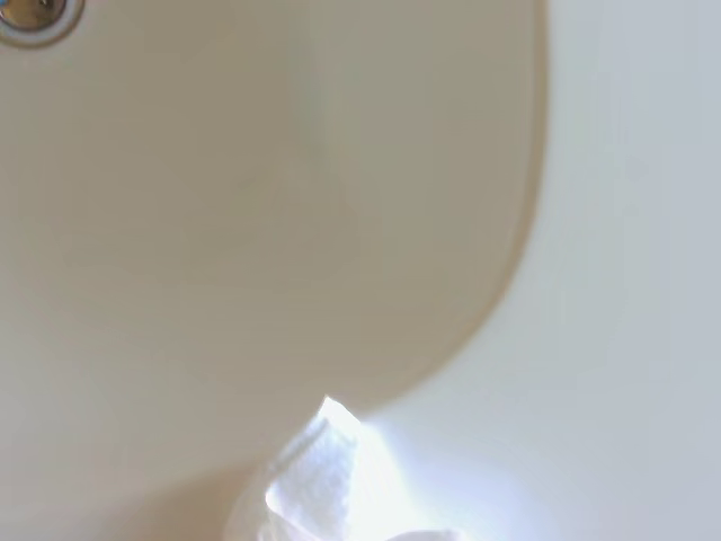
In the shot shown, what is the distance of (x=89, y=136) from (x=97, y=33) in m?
0.05

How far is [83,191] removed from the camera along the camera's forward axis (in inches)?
13.48

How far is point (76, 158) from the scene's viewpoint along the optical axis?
34.1cm

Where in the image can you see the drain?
[33, 15]

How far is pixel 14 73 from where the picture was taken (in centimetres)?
33.5

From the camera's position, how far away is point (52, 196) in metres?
0.34

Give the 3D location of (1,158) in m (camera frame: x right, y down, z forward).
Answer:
(-0.183, -0.058, 0.338)

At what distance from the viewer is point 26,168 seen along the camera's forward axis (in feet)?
1.11

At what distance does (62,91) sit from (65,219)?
0.207ft

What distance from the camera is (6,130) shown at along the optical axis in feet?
1.11

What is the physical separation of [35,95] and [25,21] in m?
0.04

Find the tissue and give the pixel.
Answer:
(328, 480)

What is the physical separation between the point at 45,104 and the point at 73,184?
0.136 feet

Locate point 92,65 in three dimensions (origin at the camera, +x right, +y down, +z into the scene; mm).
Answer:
(-137, -103, 337)

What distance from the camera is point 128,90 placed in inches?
13.34

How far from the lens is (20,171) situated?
1.114 ft
